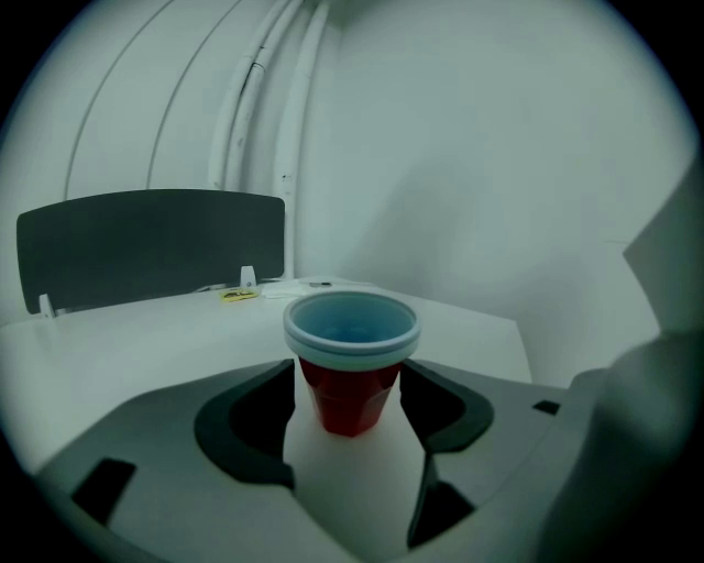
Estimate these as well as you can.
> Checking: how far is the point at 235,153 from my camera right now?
36.0 cm
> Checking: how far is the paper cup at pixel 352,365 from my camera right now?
6.1 cm
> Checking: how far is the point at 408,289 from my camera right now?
50.7 cm
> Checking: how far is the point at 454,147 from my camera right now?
34.9 cm
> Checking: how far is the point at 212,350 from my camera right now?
16.0 cm
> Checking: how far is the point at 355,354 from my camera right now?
6.0 cm
